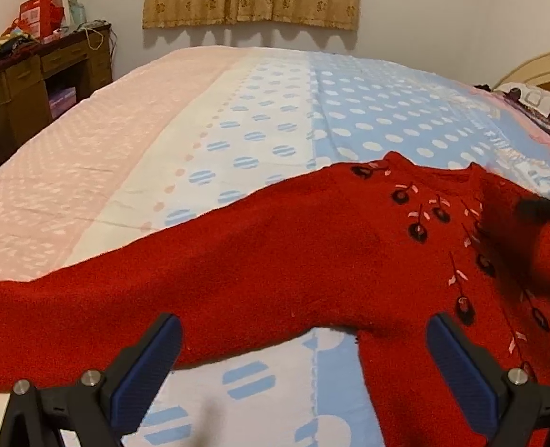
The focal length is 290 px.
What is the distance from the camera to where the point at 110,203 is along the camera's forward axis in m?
0.276

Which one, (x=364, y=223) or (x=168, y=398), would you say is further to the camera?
(x=364, y=223)

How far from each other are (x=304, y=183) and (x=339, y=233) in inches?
3.07

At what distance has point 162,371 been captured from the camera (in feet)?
0.289

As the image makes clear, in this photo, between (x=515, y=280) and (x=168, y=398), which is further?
(x=515, y=280)

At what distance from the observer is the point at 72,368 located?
0.137 metres

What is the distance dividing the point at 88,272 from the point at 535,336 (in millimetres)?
369

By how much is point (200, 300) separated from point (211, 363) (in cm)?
4.6

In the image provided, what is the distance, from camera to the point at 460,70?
1.682 m

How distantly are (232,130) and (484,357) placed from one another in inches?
16.22

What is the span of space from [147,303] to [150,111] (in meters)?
0.405

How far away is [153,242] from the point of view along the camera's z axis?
234 mm

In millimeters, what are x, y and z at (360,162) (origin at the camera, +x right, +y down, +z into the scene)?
(108, -79, 357)

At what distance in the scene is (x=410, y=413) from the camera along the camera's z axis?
0.129 m

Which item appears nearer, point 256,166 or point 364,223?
point 364,223

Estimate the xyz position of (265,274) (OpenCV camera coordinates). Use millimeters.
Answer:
(-8, 37, 213)

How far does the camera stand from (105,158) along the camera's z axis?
0.343 m

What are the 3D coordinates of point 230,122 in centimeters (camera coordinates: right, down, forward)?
(-7.1, -15.8, 43.4)

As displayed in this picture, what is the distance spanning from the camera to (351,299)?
0.631 ft

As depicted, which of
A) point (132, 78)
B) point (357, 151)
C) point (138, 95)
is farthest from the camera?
point (132, 78)

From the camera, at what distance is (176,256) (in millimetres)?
220

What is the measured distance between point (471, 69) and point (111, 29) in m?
2.709

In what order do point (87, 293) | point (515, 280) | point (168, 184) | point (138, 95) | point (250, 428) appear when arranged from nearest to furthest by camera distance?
1. point (250, 428)
2. point (87, 293)
3. point (515, 280)
4. point (168, 184)
5. point (138, 95)
